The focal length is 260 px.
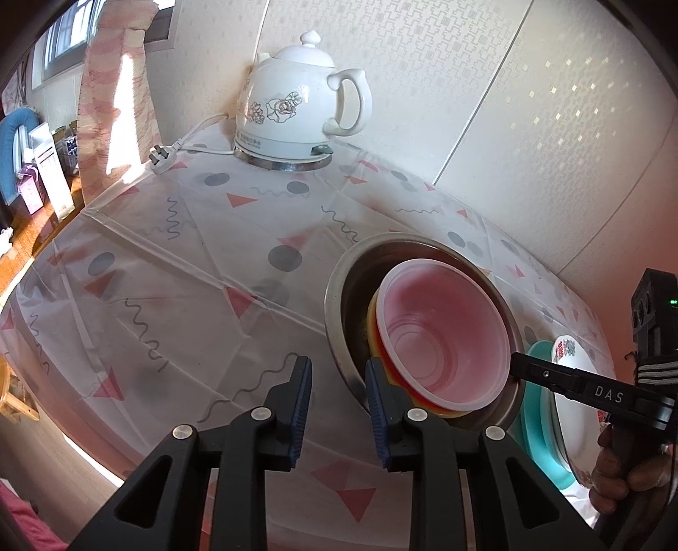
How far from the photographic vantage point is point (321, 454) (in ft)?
0.481

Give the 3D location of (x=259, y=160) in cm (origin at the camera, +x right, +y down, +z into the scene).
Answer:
(-10.3, -17.9, 30.1)

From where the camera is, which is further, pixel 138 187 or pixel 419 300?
pixel 138 187

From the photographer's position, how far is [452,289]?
19.6 cm

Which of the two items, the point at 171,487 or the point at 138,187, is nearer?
the point at 171,487

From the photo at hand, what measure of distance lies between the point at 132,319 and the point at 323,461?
172mm

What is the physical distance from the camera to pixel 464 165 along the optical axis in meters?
0.385

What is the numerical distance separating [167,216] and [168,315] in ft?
0.391

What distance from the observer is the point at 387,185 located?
0.365 metres

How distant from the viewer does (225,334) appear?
6.83 inches

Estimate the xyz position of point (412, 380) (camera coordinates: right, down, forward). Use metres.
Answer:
(0.041, 0.046, 0.132)

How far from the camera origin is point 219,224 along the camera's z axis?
230 mm

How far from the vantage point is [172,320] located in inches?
6.49

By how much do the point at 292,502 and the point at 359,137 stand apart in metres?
0.502

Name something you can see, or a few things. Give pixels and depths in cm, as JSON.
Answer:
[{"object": "steel bowl", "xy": [339, 296], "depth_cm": 15.7}, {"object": "tabletop", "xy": [178, 271], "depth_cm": 18.8}, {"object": "white kettle", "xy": [293, 114], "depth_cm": 25.1}]

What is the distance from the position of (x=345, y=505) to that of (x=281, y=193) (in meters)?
0.307

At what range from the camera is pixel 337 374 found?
18.3 cm

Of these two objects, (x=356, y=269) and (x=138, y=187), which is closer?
(x=356, y=269)
